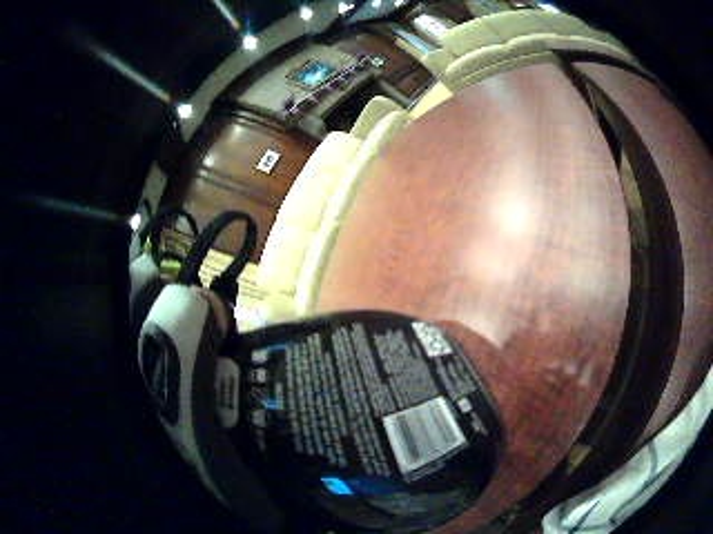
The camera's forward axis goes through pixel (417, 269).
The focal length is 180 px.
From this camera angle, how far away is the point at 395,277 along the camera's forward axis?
18.8cm

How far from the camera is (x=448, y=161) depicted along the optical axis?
18.8cm

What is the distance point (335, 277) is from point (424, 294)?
10.43 inches

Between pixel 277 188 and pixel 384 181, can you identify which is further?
pixel 277 188

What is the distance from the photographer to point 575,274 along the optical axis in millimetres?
71

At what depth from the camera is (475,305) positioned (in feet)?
0.368

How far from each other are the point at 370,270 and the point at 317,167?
94.9 cm

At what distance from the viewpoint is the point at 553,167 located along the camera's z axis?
0.301ft

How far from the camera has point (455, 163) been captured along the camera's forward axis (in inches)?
7.00

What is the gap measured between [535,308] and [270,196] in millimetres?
2006

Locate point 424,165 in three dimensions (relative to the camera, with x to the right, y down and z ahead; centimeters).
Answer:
(0.9, -14.6, 23.0)

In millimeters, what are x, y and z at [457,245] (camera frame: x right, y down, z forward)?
(31, -18, 139)

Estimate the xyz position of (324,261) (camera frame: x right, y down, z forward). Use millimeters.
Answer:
(-382, -32, 680)

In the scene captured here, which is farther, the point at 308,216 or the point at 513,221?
the point at 308,216

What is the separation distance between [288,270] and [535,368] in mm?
931

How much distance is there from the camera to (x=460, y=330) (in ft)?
0.375

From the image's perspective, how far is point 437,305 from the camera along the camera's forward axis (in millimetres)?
135

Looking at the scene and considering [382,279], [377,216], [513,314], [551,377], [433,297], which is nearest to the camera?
[551,377]

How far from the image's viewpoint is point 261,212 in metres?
1.210

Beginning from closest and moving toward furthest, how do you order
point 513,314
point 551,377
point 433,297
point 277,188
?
1. point 551,377
2. point 513,314
3. point 433,297
4. point 277,188

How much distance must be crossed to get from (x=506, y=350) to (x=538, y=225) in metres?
0.077

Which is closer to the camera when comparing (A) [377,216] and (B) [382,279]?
(B) [382,279]

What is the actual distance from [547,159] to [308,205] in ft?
3.209
